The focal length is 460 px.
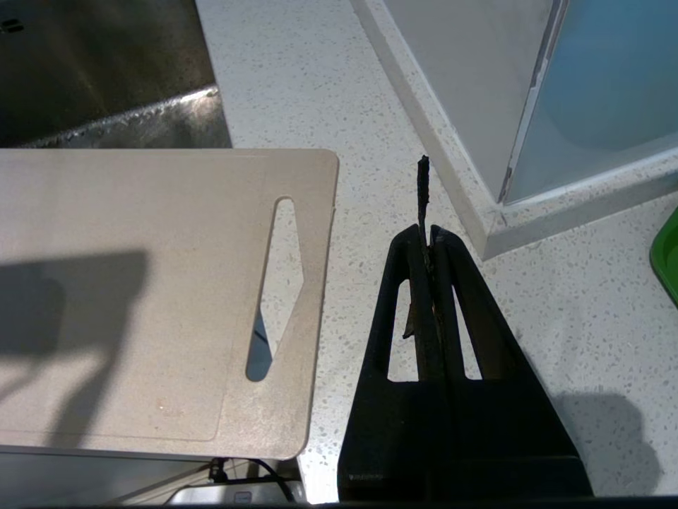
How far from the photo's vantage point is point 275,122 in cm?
47.7

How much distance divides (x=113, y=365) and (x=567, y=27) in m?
0.383

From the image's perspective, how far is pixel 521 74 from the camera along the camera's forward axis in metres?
0.242

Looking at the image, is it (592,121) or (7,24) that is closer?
(592,121)

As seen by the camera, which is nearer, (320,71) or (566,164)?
(566,164)

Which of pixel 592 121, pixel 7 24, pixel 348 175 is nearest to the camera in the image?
pixel 592 121

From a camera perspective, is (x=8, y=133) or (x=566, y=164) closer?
(x=566, y=164)

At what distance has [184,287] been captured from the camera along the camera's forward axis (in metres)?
0.403

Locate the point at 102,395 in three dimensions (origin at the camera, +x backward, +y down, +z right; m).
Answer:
(-0.360, 0.107, -0.179)

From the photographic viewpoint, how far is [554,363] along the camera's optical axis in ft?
1.129

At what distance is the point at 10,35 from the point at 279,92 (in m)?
0.447

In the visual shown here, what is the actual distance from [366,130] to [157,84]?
48.7 centimetres

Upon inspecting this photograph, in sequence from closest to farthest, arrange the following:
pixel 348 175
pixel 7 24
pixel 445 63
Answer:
pixel 445 63 → pixel 348 175 → pixel 7 24

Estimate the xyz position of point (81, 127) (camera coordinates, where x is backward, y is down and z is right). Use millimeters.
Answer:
(-808, -215, -435)

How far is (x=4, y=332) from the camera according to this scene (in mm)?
394

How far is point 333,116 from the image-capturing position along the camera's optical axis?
470 millimetres

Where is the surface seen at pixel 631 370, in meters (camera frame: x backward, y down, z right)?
(-0.335, 0.092, 0.231)

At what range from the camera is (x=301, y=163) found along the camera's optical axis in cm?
44.6

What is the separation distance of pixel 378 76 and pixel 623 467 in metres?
0.422

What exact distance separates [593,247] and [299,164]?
11.17 inches

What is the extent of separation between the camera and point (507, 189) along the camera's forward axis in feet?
1.062

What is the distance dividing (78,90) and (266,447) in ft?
2.254

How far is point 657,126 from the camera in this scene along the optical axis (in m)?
0.302
